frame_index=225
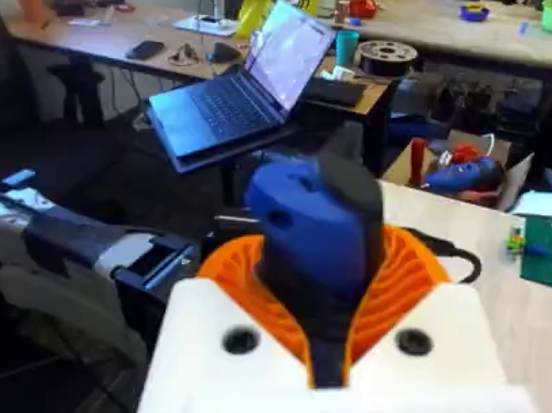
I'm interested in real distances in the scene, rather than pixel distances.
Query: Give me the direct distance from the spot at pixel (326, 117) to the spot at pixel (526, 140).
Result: 1.66 m.
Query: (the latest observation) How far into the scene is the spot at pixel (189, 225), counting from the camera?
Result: 2.17 m.
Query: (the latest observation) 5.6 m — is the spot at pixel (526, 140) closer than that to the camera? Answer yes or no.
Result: Yes.
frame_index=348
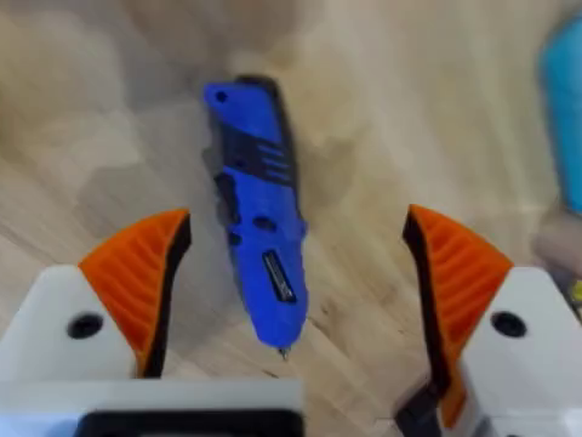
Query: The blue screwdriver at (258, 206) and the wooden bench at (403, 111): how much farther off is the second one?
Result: 0.06 m.
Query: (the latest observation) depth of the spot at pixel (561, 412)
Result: 0.10 m.
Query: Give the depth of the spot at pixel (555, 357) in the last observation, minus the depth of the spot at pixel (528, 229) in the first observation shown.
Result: -0.66 m.
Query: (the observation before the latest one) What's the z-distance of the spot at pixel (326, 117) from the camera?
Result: 1.44 m.
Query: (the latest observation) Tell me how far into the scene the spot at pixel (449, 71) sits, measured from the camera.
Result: 0.34 m.
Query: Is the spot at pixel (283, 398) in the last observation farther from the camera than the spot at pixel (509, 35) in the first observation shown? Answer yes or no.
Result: No.
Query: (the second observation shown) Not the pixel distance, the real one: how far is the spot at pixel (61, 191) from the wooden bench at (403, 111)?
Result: 0.25 m.
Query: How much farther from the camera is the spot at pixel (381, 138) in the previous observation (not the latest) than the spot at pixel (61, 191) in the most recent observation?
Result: 1.50 m.
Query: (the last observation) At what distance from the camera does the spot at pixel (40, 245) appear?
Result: 0.28 m.
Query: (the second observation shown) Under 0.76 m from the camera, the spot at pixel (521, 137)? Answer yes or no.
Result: Yes.
